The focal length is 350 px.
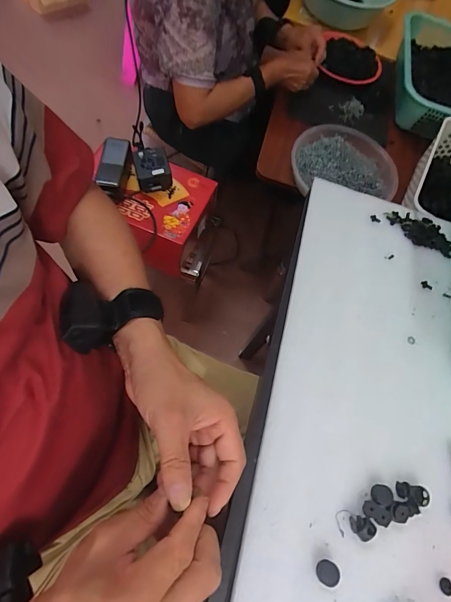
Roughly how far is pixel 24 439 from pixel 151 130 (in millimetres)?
1020

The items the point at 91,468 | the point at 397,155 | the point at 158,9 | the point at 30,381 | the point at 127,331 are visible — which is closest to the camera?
the point at 30,381

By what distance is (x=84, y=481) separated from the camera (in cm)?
35.3

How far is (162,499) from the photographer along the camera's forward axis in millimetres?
270

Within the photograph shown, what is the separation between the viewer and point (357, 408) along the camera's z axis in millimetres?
360

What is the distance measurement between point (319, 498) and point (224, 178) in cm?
100.1

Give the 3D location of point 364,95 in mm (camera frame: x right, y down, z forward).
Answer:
(357, -525, 908)

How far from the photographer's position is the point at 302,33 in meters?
0.871

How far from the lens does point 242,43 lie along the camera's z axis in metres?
0.895

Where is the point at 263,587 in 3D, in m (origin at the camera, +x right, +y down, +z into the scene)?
(0.030, 0.226, 0.280)

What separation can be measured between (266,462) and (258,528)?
0.171ft

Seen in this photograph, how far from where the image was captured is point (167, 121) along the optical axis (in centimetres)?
104.8

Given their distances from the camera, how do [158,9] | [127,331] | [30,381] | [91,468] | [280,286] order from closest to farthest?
[30,381], [127,331], [91,468], [158,9], [280,286]

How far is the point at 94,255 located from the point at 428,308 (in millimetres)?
384

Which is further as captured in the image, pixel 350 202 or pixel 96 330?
pixel 350 202

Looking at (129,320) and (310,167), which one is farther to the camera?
(310,167)

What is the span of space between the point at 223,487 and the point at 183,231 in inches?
23.20

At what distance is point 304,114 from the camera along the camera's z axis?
88.4 centimetres

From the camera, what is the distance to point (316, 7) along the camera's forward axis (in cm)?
113.6

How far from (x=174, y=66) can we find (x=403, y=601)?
0.912m

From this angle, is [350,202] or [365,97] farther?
[365,97]

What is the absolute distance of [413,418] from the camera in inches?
14.19

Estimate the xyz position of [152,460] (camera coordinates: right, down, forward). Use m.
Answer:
(-0.095, 0.209, 0.463)
